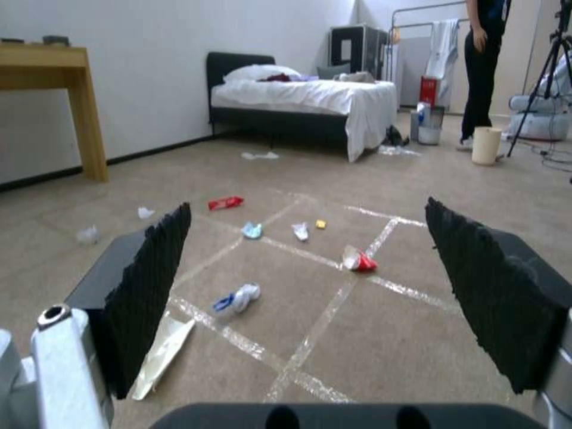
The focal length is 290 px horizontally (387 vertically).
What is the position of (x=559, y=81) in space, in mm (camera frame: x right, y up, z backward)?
(2940, 1083, -3125)

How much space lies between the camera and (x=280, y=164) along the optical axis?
8.988 ft

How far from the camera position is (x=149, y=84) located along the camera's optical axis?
299.8cm

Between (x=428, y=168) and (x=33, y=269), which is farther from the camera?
(x=428, y=168)

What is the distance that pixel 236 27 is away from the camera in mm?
3870

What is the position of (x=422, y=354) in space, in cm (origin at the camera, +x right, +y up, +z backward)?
(40.8, -31.6, -86.8)

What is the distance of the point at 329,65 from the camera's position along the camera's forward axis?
6.123 meters

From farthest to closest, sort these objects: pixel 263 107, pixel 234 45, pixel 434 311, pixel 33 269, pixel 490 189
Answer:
pixel 234 45, pixel 263 107, pixel 490 189, pixel 33 269, pixel 434 311

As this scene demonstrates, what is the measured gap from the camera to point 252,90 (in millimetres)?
3313

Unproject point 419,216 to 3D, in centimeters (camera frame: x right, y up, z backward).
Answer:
(77.3, -0.8, -168.5)

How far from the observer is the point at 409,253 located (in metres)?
1.353

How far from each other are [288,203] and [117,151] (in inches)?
76.27

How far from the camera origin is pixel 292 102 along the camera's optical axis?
300.7 centimetres

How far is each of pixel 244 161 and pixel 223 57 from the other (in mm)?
1485

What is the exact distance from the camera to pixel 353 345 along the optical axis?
2.960ft

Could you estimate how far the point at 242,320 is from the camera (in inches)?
39.64

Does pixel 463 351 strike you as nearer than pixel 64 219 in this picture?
Yes

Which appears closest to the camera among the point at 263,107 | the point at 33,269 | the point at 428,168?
the point at 33,269

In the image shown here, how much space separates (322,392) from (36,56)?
2460 millimetres

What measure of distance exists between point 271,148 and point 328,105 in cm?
84.6

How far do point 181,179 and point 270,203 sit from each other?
0.923 m

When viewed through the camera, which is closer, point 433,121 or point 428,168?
point 428,168

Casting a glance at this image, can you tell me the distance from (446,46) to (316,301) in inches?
172.14
